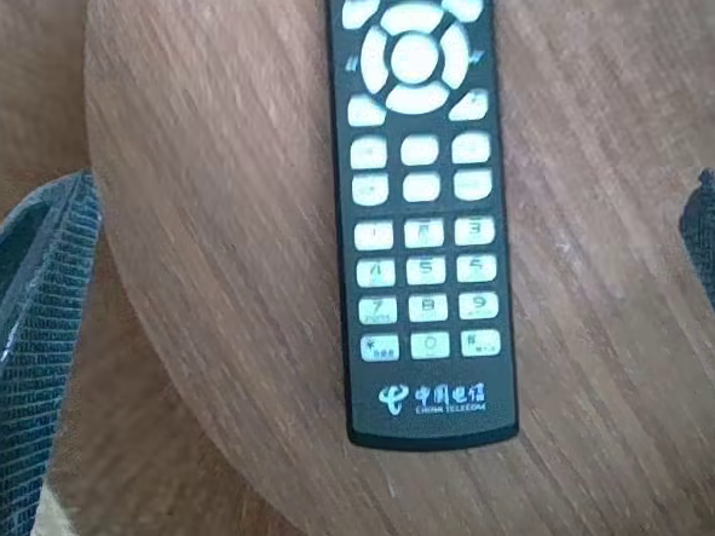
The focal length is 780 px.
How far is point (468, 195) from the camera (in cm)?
22.9
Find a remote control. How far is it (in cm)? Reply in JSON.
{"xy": [413, 44], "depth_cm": 23.1}
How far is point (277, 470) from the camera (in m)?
0.247
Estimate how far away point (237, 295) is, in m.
0.249
